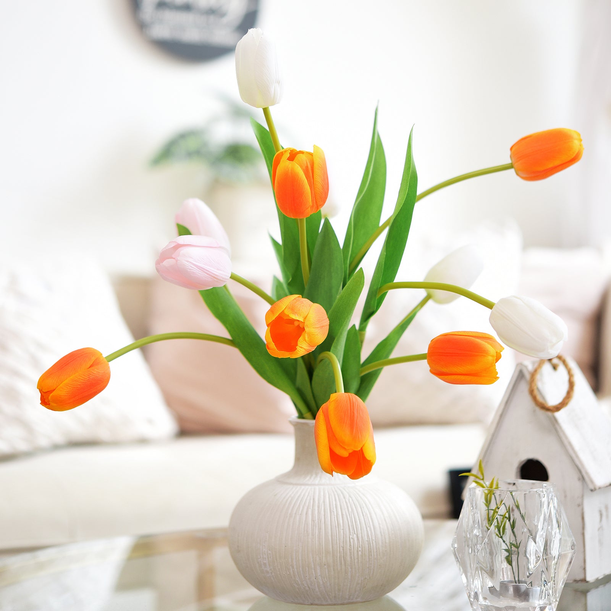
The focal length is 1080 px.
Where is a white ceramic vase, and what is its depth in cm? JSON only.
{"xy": [324, 533], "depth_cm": 90.2}
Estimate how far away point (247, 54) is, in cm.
89.9
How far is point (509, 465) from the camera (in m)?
1.03
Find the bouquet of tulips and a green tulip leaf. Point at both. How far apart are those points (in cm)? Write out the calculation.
Bouquet of tulips: pixel (331, 282), depth ≈ 92.1 cm
Green tulip leaf: pixel (393, 240), depth ≈ 93.8 cm
Gap in the image plane ≈ 6.6 cm
Depth gap = 93.8 − 92.1 = 1.7 cm
Distance = √(gap in the image plane² + depth gap²) = √(6.6² + 1.7²) = 6.8 cm
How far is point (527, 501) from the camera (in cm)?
89.6
